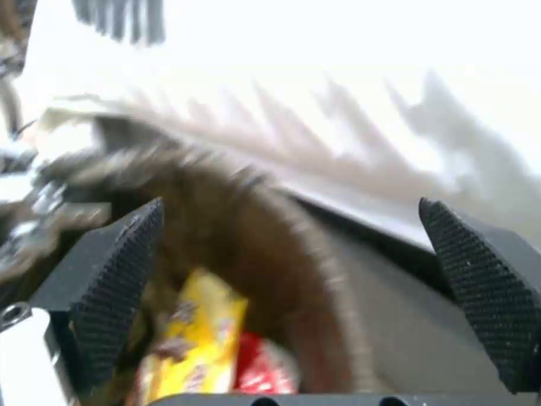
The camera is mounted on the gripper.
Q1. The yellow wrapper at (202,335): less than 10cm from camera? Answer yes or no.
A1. No

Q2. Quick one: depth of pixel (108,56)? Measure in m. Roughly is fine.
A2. 0.64m

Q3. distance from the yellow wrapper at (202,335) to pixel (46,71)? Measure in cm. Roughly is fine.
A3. 86cm

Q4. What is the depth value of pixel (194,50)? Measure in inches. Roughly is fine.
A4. 17in

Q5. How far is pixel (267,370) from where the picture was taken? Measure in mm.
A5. 297mm

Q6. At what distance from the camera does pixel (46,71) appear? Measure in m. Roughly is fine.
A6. 0.78m

